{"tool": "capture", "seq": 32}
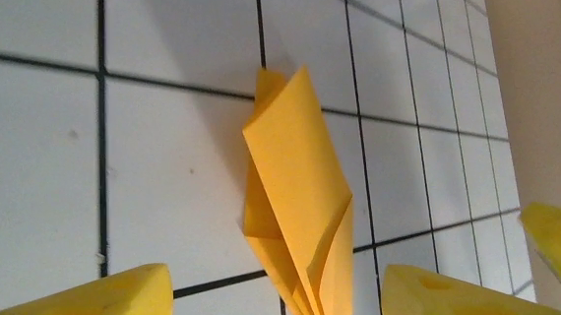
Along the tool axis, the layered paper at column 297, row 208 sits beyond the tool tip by 10.4 centimetres.
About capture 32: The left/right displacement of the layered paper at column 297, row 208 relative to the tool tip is 1.3 centimetres right.
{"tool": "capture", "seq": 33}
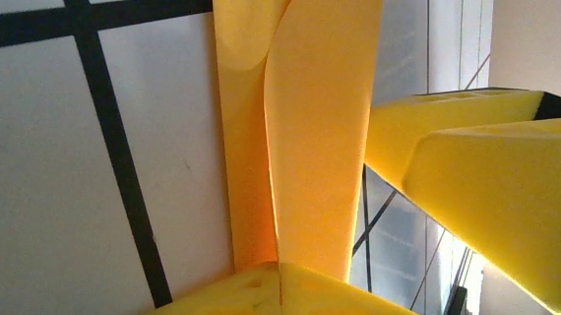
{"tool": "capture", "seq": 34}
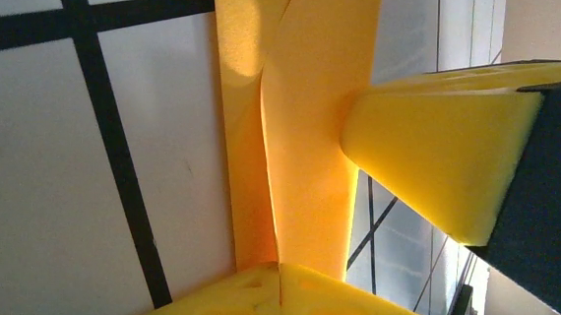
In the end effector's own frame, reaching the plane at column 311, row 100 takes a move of 0.9 centimetres right, 3.7 centimetres up and 2.7 centimetres forward.
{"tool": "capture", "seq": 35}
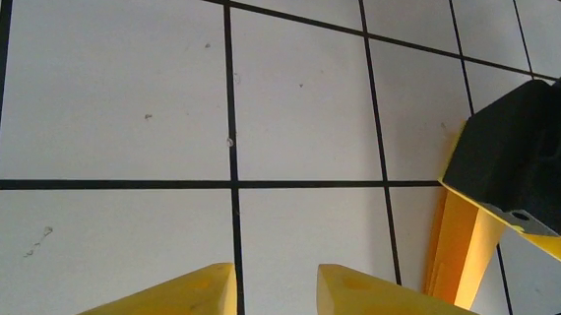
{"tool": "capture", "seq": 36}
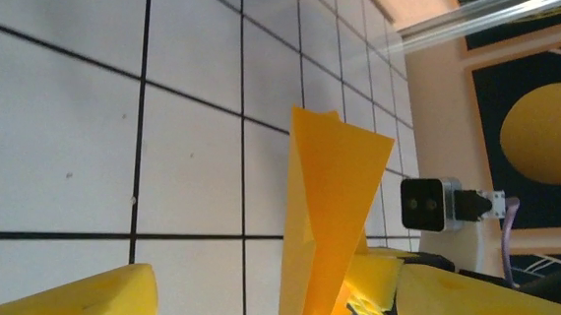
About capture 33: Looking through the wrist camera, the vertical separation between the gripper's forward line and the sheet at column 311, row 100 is 3.9 centimetres up.
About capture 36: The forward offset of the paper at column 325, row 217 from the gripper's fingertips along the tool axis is 11.0 centimetres.
